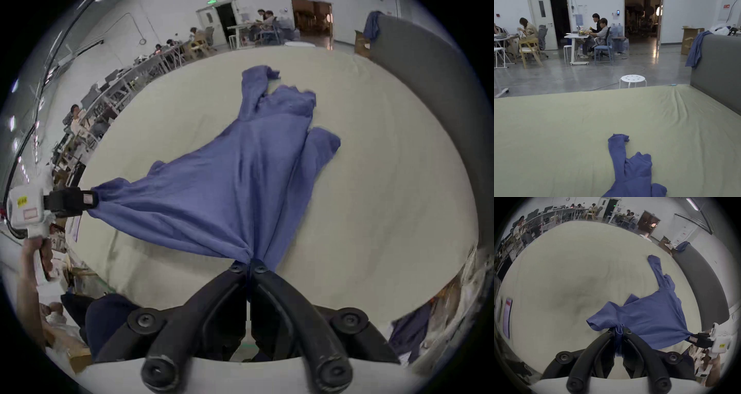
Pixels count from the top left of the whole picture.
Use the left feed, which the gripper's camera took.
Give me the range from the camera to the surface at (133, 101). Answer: I'd say 74.7 cm.
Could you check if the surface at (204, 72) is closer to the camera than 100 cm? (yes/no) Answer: Yes.
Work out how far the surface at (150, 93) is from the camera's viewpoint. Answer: About 68.1 cm from the camera.
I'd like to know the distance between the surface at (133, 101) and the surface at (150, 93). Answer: Roughly 23.8 cm.
